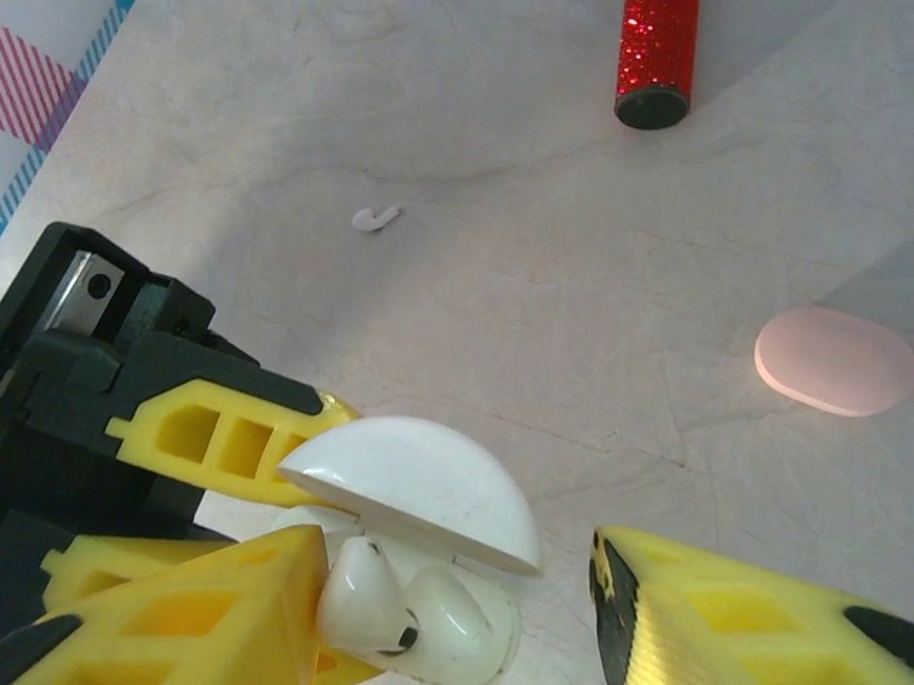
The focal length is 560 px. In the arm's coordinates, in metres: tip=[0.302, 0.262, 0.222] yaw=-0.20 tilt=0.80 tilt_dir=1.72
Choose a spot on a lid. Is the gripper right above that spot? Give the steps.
Lid: at (404, 471)
Going straight down, the gripper lands at: (459, 555)
Gap right in the picture ≈ -0.005 m
Gap up in the picture ≈ 0.012 m
Picture right, in the arm's axes = (cos(yaw), sin(yaw)) = (cos(-0.20), sin(-0.20)) = (0.980, -0.199)
Picture up, in the arm's axes = (-sin(yaw), cos(yaw)) = (0.199, 0.980)
Move = gap right × picture right + gap up × picture up = -0.005 × (0.980, -0.199) + 0.012 × (0.199, 0.980) = (-0.003, 0.013) m
Target = tip + move = (0.302, 0.262) + (-0.003, 0.013) = (0.299, 0.275) m
Length of the move = √((-0.003)² + 0.013²) = 0.013 m
Lined up (within 0.02 m)? 0.013 < 0.02, so yes
